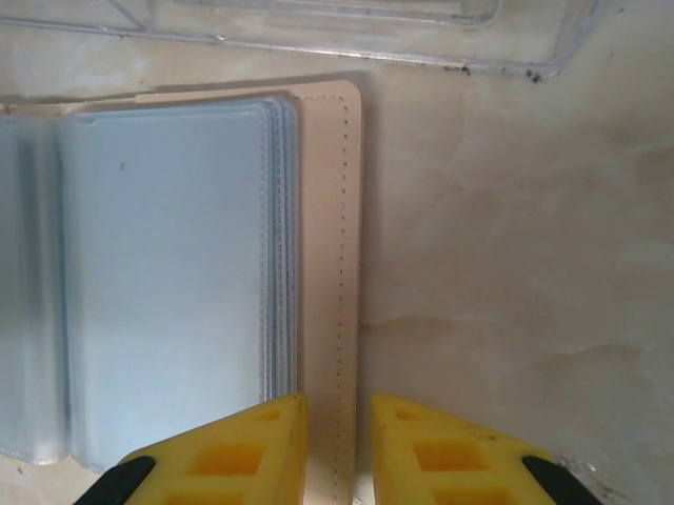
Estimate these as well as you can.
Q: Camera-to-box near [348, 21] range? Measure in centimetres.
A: Looks like 9 cm.
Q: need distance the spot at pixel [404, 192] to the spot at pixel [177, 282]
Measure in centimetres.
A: Best guess: 6 cm.
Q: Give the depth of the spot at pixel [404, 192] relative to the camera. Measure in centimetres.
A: Depth: 9 cm.
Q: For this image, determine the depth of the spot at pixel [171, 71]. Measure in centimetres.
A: Maybe 11 cm.
